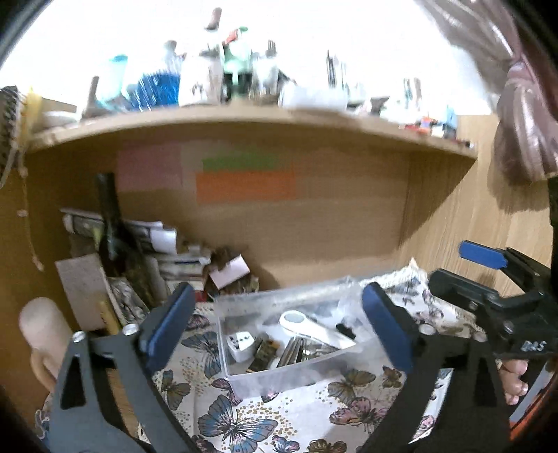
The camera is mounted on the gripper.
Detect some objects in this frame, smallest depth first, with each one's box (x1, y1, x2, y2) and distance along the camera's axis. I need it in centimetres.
- dark glass bottle: [96, 172, 155, 309]; 22.4 cm
- white handheld device: [279, 310, 356, 350]; 32.8 cm
- pink paper: [117, 143, 182, 192]; 35.9 cm
- orange paper: [196, 170, 296, 204]; 40.7 cm
- clear plastic bin: [214, 277, 379, 399]; 42.2 cm

